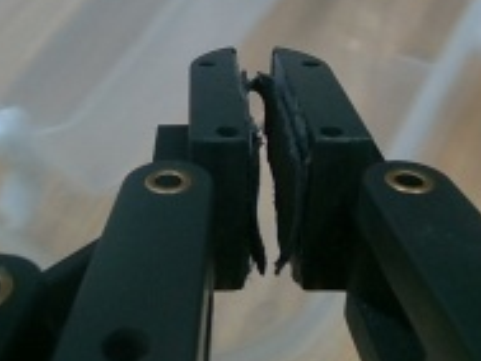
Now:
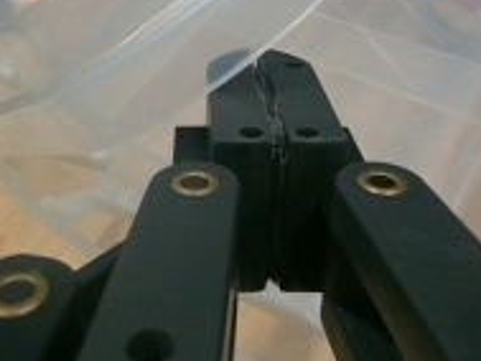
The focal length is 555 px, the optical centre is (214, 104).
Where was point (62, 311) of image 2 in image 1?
on the gripper
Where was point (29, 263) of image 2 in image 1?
on the gripper
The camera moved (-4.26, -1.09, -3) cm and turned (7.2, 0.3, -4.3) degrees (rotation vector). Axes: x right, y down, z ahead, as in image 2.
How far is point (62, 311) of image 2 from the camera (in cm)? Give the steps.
Match in image 1: it moves with the camera, so can't triangulate
Depth by eye: about 5.7 cm
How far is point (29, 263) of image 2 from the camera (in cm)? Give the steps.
Match in image 1: it moves with the camera, so can't triangulate
Depth by eye: about 6.4 cm
